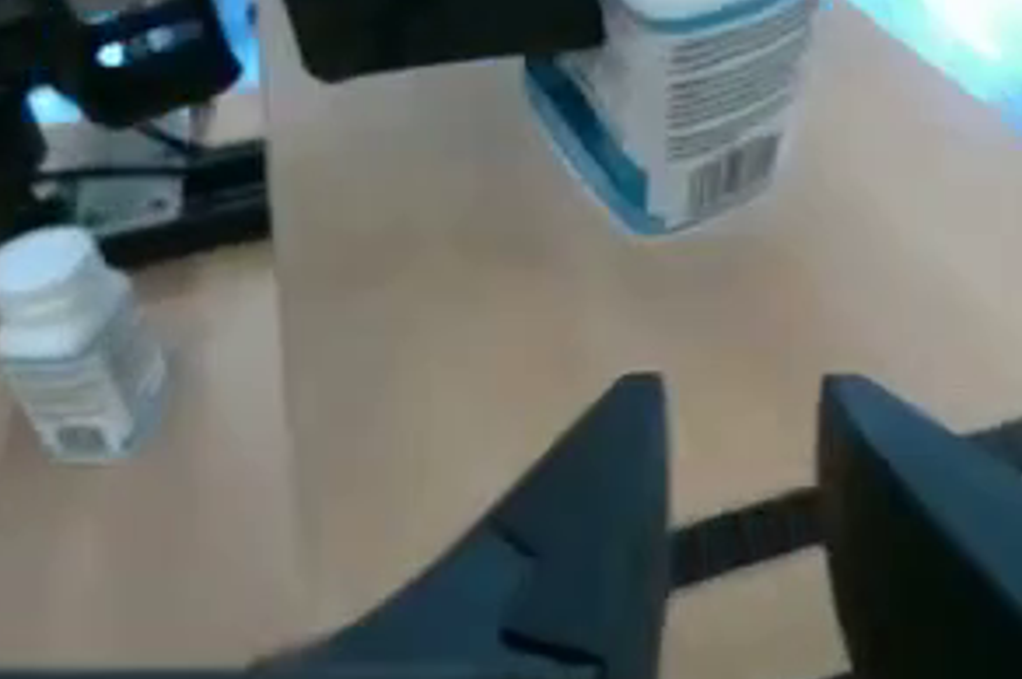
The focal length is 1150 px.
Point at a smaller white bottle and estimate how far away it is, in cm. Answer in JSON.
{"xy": [78, 351], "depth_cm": 41.0}
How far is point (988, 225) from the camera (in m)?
0.272
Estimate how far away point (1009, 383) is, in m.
0.226
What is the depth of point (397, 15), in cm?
21.6
